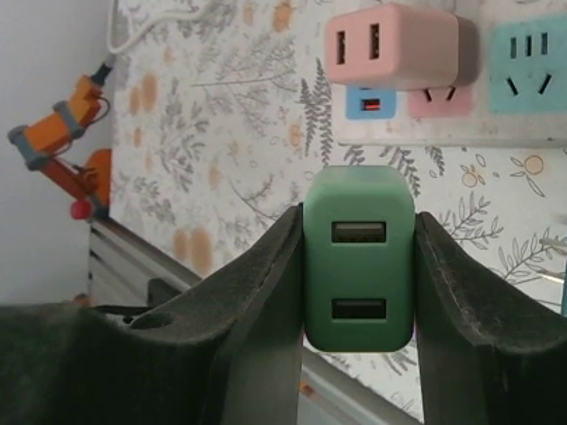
Camera-wise, the pink plug at x=397, y=46 or the green plug at x=357, y=208, which is closer? -> the green plug
Is the green plug at x=357, y=208's width under 0.4 inches? -> no
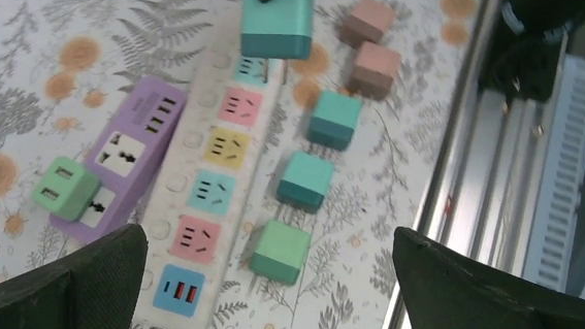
Camera-wise, the mint green plug at x=65, y=192 or the purple socket strip at x=127, y=154, which is closer? -> the mint green plug
Is the mint green plug at x=65, y=192's width under 0.7 inches? -> no
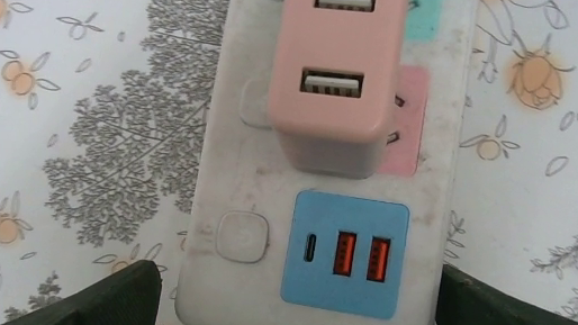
Is the blue usb block at x=346, y=242's width under 0.5 inches? -> no
